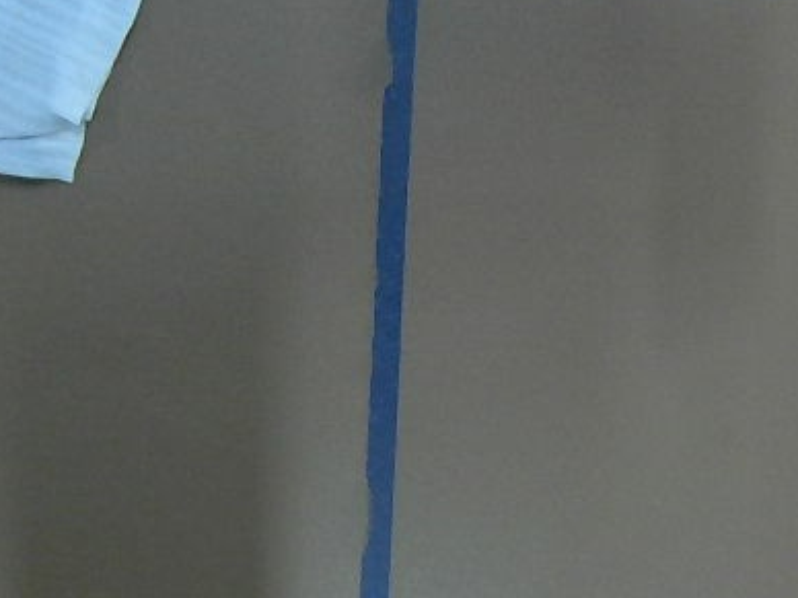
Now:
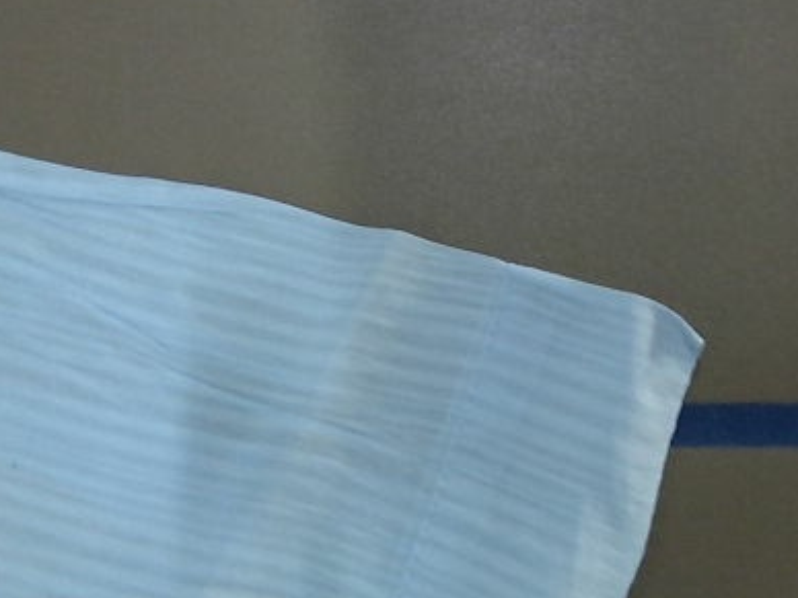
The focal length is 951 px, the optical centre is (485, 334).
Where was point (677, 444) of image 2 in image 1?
out of view
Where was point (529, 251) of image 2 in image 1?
out of view
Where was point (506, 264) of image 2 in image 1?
out of view
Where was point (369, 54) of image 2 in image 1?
out of view
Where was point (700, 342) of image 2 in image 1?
out of view
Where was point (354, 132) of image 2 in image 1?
out of view
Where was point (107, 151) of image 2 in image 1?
out of view
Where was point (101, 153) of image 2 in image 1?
out of view
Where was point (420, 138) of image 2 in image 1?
out of view
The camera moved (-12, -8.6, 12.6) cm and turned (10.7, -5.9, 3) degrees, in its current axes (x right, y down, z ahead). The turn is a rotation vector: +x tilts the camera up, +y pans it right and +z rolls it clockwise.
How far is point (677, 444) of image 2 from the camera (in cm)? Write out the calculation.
In image 1: out of view, so can't triangulate
Depth ≈ 21.4 cm
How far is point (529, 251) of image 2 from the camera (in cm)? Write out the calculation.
In image 1: out of view, so can't triangulate
Depth ≈ 22.2 cm
